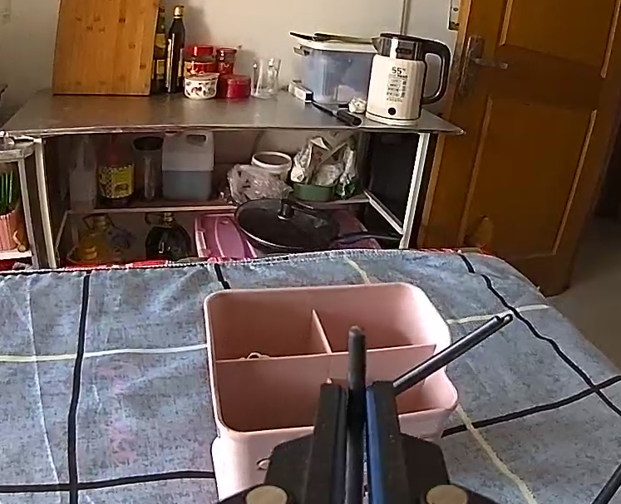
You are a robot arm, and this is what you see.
What's the depth of the blue checked cloth @ column 28, row 401 in this frame? Answer in a sentence. -> From the viewpoint of this photo, the blue checked cloth @ column 28, row 401 is 15 inches away.
Please tell me the depth of the pink plastic divided utensil holder @ column 327, row 359 as seen from the camera. Answer in a sentence. -> The camera is separated from the pink plastic divided utensil holder @ column 327, row 359 by 12 inches.
What's the depth to the surface at column 148, row 35? Answer in a sentence. -> The estimated depth of the surface at column 148, row 35 from the camera is 53 inches.
Estimate the distance that separates the pink plastic divided utensil holder @ column 327, row 359 and the blue checked cloth @ column 28, row 401. Answer in a sentence. -> Between the pink plastic divided utensil holder @ column 327, row 359 and the blue checked cloth @ column 28, row 401, the distance is 11 inches.
